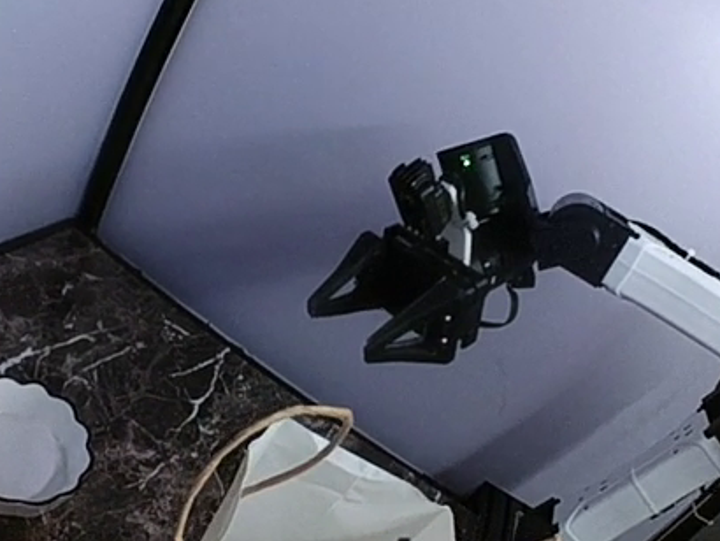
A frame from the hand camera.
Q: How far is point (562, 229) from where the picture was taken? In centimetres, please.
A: 46.2
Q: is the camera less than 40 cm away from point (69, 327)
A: no
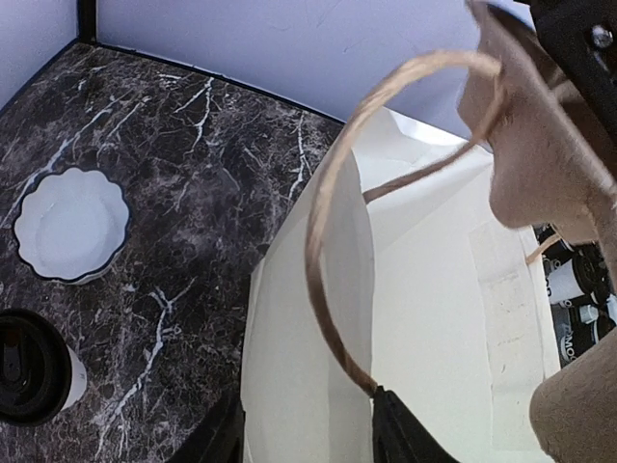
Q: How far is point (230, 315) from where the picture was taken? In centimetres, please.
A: 35.5
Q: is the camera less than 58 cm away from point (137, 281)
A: yes
